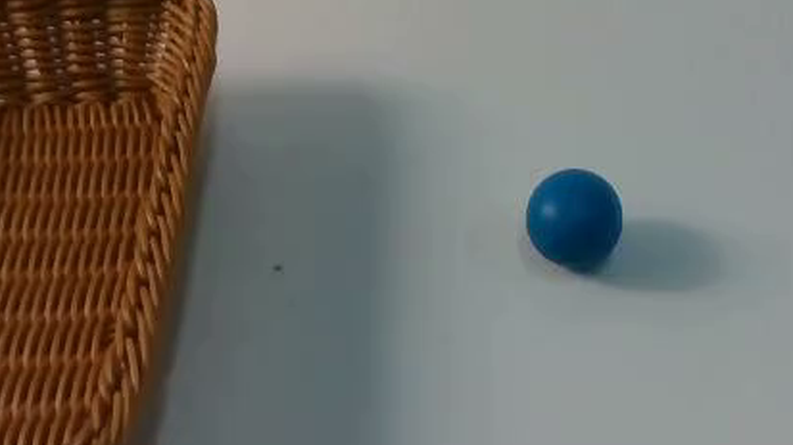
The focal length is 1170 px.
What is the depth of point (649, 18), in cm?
65.0
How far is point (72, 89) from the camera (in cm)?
57.8
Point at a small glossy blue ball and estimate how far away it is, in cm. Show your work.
Position in the image: (575, 219)
Edge pixels: (553, 261), (597, 173)
Apparent size = √((597 − 553)² + (261 − 173)²) = 98 px
True size ≈ 4.2 cm
Depth = focal length × true size ÷ apparent size = 1170 × 4.2 ÷ 98 = 50.1 cm
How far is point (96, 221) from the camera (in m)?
0.532
